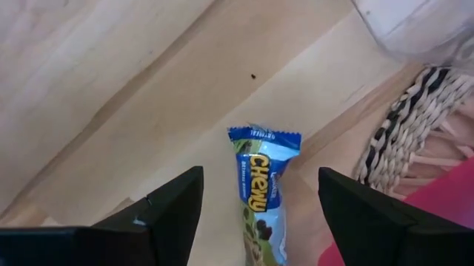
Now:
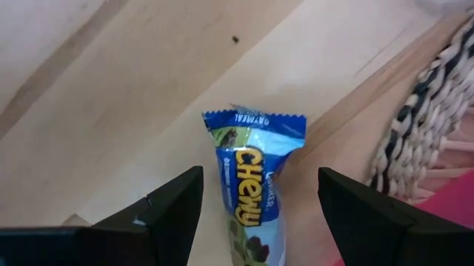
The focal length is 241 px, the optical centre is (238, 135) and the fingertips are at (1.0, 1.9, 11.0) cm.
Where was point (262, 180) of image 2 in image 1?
[268, 177]
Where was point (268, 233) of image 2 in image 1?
[272, 218]
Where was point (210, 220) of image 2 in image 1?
[228, 208]
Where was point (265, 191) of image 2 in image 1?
[270, 185]
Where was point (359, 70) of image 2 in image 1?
[347, 99]
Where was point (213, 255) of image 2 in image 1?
[229, 234]
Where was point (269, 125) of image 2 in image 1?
[275, 139]
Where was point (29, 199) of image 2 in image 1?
[98, 184]
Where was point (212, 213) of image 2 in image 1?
[229, 202]
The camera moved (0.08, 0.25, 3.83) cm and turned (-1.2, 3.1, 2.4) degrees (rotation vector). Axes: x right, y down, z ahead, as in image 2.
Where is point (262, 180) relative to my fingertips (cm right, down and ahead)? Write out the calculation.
Match in image 1: (268, 177)
Lens distortion: small
With the camera's turn undone = (268, 177) rotated by (1.2, -3.1, -2.4) degrees = (256, 171)
Shift in y = 171 - 180 = -9 px, too small to triangulate
Depth by eye ≈ 8.9 cm
Right of the camera = (x - centre x) * depth / focal length = (262 - 238) * 8.9 / 241 = 0.9 cm
Down from the camera = (y - centre y) * depth / focal length = (180 - 135) * 8.9 / 241 = 1.7 cm
From the fingertips = (right, down, depth) - fingertips = (0.9, 1.7, 8.9) - (1.0, 1.9, 11.0) = (-0.1, -0.2, -2.1) cm
Would closing now pinch that exact spot? yes
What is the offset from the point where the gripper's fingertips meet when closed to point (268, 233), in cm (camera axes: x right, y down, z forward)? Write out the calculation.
Match in image 1: (272, 218)
Lens distortion: small
With the camera's turn undone = (272, 218) rotated by (1.2, -3.1, -2.4) degrees = (262, 211)
Shift in y = 211 - 233 = -22 px
Pixels from centre = 211 - 135 = 76 px
Depth = (focal length * move down - pixels from centre * move ahead) / shift = (241 * 0.25 - 76 * 3.83) / (-22) = (60.25 - 291.08) / (-22) = -230.83 / (-22) = 10.5 cm
Right of the camera = (x - centre x) * depth / focal length = (268 - 238) * 10.5 / 241 = 1.3 cm
Down from the camera = (y - centre y) * depth / focal length = (233 - 135) * 10.5 / 241 = 4.3 cm
From the fingertips = (right, down, depth) - fingertips = (1.3, 4.3, 10.5) - (1.0, 1.9, 11.0) = (0.3, 2.4, -0.5) cm
Would closing now pinch that exact spot? no
